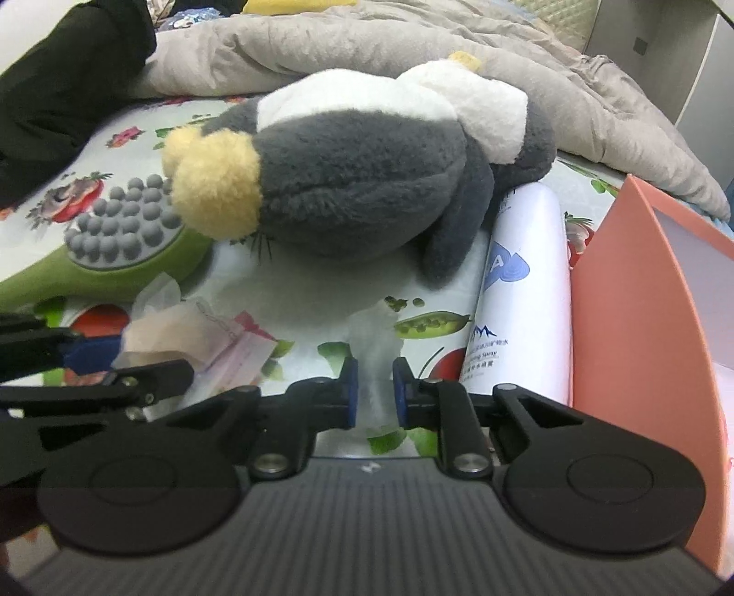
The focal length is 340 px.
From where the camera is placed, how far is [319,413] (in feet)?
0.29

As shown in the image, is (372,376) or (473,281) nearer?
(372,376)

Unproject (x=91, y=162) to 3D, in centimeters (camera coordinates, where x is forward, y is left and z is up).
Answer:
(29.4, 34.7, 14.8)

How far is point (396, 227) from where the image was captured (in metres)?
0.18

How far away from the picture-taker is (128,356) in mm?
140

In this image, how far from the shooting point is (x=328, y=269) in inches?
9.22

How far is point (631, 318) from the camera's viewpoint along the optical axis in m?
0.13

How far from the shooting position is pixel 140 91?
1.279 ft

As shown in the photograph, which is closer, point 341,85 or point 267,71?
point 341,85

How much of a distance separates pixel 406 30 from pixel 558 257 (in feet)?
1.28

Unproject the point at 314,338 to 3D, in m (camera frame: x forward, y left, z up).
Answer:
(0.201, 0.035, -0.034)

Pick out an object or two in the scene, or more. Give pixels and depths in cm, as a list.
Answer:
- orange box [642, 311]: 12.1 cm
- white spray can [523, 294]: 17.6 cm
- grey-and-white plush penguin [362, 179]: 14.5 cm
- translucent white pouch [374, 353]: 14.9 cm

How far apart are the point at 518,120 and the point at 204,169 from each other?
0.22m

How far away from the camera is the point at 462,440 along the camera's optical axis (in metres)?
0.06

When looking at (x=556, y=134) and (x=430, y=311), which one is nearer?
(x=430, y=311)

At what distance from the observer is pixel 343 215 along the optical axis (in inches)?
5.79

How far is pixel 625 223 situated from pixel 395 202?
13.6 cm

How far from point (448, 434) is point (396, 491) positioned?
2.2cm
